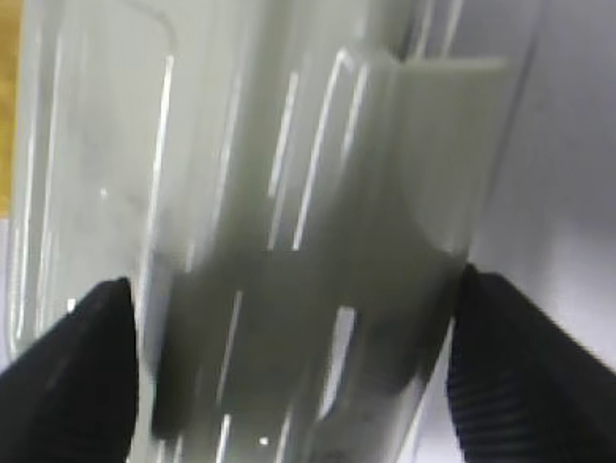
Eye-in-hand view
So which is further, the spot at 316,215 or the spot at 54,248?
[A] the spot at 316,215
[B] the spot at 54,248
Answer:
B
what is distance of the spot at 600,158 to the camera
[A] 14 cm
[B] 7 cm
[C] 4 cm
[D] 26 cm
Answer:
A
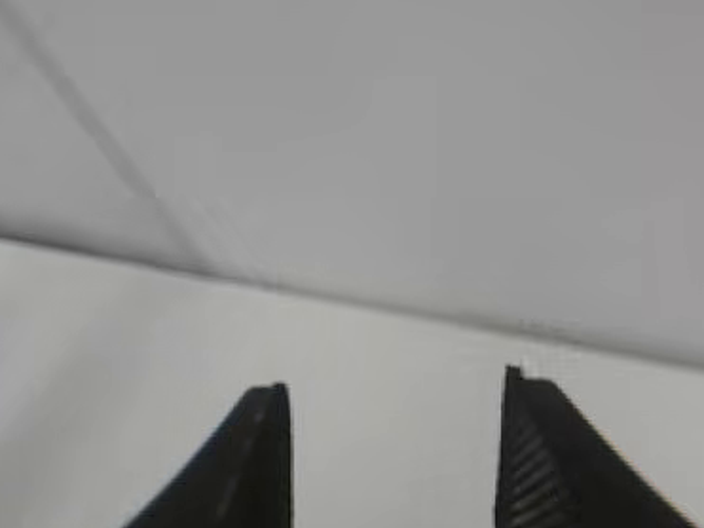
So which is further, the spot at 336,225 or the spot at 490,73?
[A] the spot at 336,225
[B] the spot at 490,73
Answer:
A
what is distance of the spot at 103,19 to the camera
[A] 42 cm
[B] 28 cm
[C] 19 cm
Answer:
A
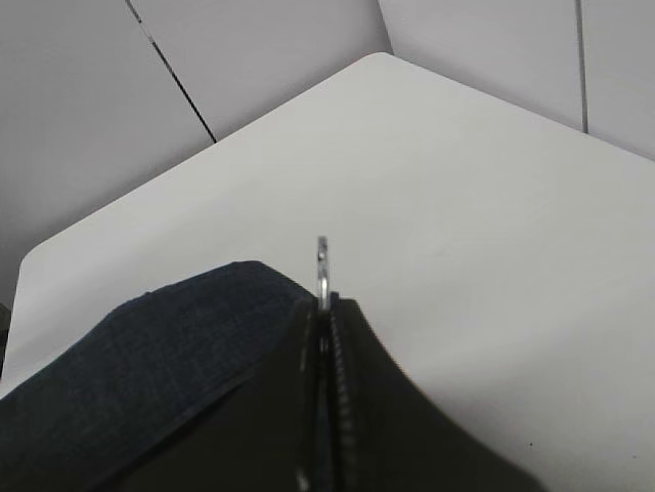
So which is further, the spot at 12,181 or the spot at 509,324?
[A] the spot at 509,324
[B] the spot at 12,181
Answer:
B
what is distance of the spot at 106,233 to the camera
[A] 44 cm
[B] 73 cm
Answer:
B
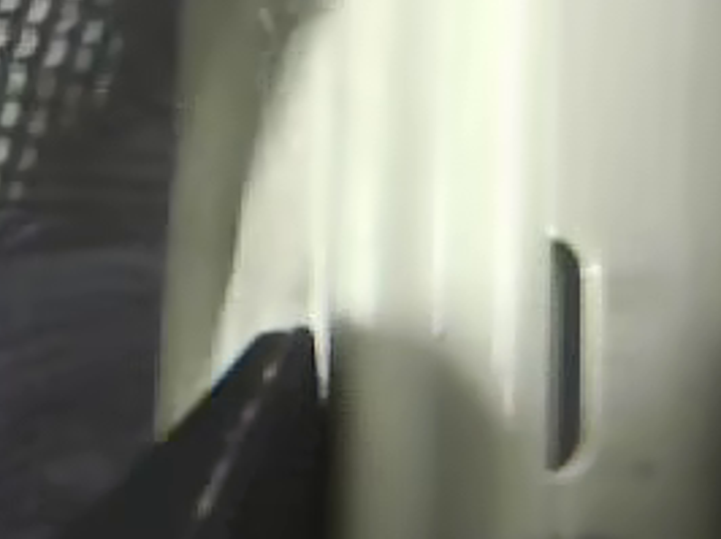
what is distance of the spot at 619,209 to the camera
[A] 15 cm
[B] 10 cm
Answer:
B
